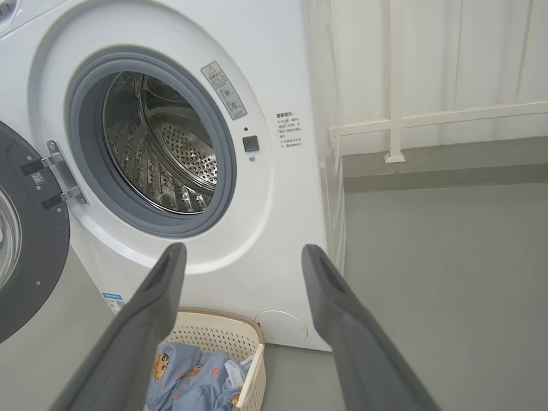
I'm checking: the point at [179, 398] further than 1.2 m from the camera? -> nope
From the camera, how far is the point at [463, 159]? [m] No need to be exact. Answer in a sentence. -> The z-distance from the camera to the point at [463, 159] is 1.24 m.
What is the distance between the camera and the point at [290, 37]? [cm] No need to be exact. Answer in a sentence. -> The z-distance from the camera to the point at [290, 37] is 36 cm.
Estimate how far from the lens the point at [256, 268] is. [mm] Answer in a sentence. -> The range from the camera to the point at [256, 268] is 546 mm.
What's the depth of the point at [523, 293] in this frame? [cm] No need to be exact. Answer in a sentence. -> In this image, the depth of the point at [523, 293] is roughly 71 cm.
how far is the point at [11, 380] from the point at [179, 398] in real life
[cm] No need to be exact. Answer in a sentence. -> A straight line from the point at [179, 398] to the point at [11, 380] would be 58 cm long.
